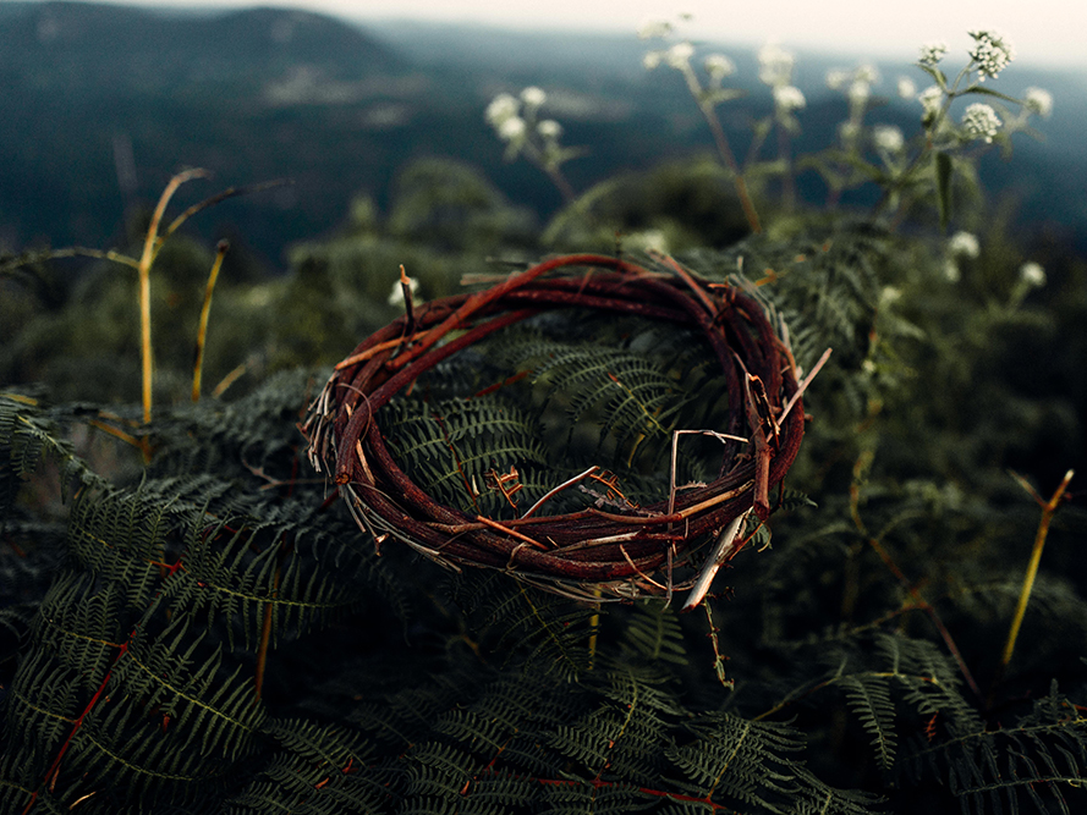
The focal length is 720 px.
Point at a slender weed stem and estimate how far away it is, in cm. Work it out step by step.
Location: (147, 277)
Edges: (144, 422), (179, 172)
Size in pixels = sqrt((179 - 144)^2 + (422 - 172)^2) = 252 px
Physical size ≈ 17.2 cm
Distance from the camera = focal length * physical size / size in pixels = 720 * 17.2 / 252 = 49.1 cm
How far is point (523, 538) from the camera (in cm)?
30.5
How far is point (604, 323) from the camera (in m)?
0.480
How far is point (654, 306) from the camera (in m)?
0.456
